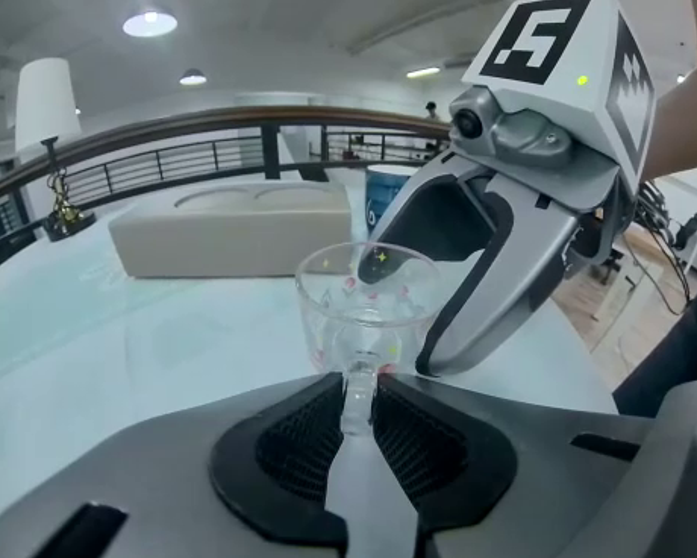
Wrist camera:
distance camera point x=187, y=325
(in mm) It's 152mm away.
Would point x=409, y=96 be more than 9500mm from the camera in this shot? No.
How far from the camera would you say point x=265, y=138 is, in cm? About 72.8cm.
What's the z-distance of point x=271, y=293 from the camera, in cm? 18.8cm.
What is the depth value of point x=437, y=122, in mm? About 989mm from the camera.
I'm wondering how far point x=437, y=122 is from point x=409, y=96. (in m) ~5.704m
